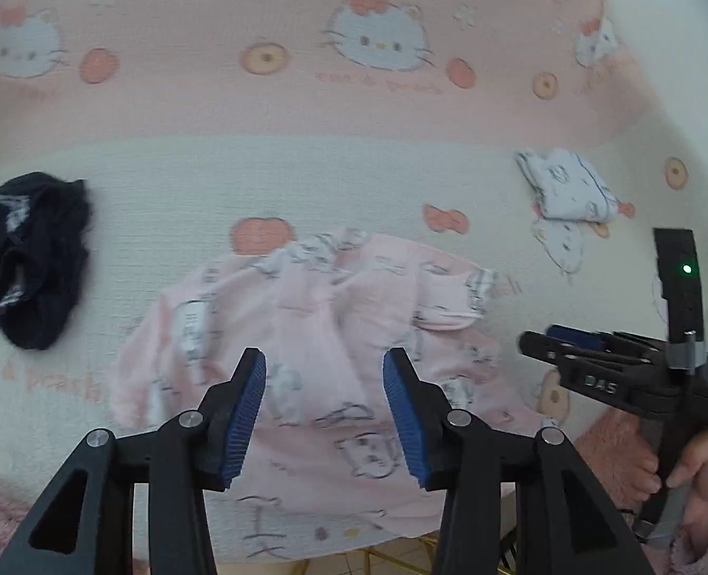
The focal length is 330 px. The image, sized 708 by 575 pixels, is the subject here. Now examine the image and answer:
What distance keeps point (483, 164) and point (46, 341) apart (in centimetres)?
53.8

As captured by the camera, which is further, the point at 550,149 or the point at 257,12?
the point at 550,149

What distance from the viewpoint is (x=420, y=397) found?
95 mm

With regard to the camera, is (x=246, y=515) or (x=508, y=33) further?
(x=508, y=33)

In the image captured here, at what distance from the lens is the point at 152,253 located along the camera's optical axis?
9.79 inches

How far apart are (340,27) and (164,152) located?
354mm

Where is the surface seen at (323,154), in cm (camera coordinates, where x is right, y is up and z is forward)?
(-3.3, 15.0, 34.9)

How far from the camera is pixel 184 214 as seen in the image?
0.898 feet

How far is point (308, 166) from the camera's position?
13.17 inches

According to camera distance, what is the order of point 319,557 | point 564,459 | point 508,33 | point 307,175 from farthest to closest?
point 508,33, point 307,175, point 319,557, point 564,459

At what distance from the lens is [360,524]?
191 mm

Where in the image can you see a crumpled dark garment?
[26, 255]

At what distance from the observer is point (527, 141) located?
49.3 cm

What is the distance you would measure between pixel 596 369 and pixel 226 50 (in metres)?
0.592

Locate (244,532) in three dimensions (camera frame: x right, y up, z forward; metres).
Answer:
(-0.070, -0.170, 0.170)

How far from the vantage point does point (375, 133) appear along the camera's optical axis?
0.389 m

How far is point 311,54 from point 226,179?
0.993 ft

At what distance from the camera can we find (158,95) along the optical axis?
353 mm
